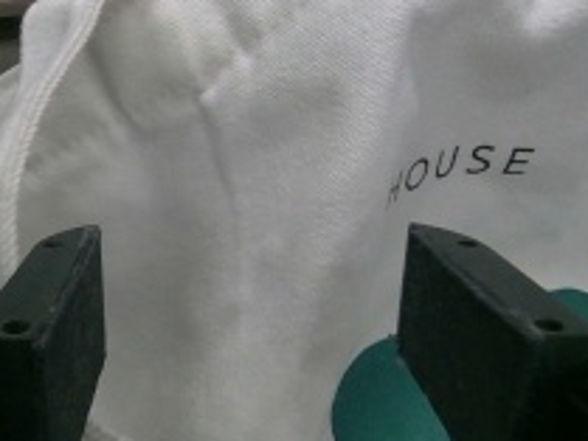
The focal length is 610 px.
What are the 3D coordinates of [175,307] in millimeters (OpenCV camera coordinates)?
(-33, 24, 166)

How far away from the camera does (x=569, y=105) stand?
178mm

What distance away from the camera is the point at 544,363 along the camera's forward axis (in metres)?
0.074

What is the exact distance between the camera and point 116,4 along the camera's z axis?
14.8 centimetres

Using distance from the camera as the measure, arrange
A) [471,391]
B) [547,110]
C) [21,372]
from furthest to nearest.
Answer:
[547,110]
[471,391]
[21,372]

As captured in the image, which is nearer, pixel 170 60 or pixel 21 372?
pixel 21 372

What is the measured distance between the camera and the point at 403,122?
156 mm

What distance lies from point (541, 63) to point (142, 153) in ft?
0.347

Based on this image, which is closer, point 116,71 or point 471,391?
point 471,391

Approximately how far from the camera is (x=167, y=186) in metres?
0.163

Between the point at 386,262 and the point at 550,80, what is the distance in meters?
0.063

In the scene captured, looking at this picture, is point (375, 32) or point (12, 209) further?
point (375, 32)

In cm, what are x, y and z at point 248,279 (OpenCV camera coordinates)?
(-1.2, 1.5, 15.9)

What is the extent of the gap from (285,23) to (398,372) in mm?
110

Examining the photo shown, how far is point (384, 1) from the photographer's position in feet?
0.492

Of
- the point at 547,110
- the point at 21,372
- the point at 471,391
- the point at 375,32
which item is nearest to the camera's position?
the point at 21,372

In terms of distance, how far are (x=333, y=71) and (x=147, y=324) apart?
8.4cm

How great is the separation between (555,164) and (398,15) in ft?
0.231

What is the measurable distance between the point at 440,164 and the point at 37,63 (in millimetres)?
109

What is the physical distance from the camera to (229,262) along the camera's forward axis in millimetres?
161

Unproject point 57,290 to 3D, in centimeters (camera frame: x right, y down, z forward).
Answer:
(-3.1, 0.9, 7.6)

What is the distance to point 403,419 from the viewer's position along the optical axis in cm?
19.1

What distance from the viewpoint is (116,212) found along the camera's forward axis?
0.166 meters
